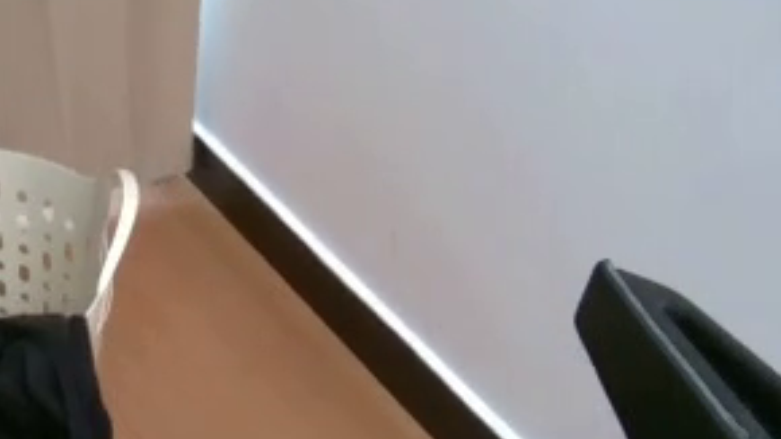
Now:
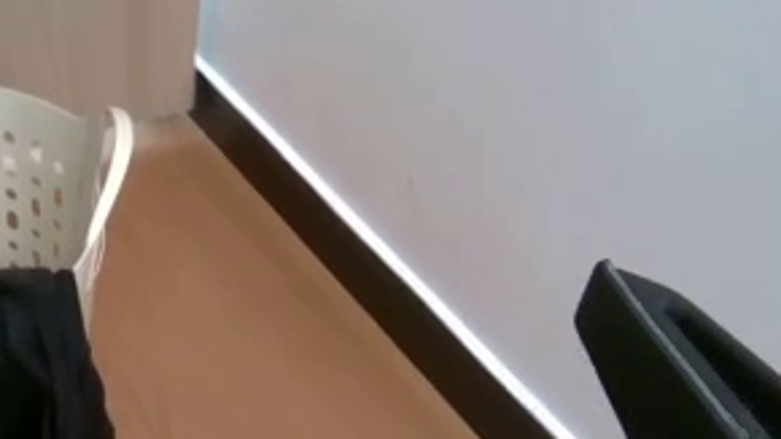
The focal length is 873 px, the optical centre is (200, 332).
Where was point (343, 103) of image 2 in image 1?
[330, 164]
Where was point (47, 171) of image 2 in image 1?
[57, 227]
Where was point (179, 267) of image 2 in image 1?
[179, 318]
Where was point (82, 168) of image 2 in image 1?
[91, 224]
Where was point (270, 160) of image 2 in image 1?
[264, 217]
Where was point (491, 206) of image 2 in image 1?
[468, 255]
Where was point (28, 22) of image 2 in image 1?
[36, 92]
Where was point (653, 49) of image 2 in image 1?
[603, 113]
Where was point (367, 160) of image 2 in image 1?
[354, 215]
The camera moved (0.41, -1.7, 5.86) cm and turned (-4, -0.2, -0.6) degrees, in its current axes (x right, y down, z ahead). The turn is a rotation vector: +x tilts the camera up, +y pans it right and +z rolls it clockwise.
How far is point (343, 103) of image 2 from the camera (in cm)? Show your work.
In image 1: (330, 164)
Lens distortion: small
Corrected for the turn = (330, 164) rotated by (4, 0.2, 0.6) degrees = (337, 101)
Shift in x = 337 - 343 = -6 px, too small to triangulate
Estimated depth ≈ 86.3 cm
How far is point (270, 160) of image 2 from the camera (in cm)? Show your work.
In image 1: (264, 217)
Lens distortion: small
Corrected for the turn = (264, 217) rotated by (4, 0.2, 0.6) degrees = (269, 155)
Shift in y = 155 - 160 = -5 px, too small to triangulate
Estimated depth ≈ 102.4 cm
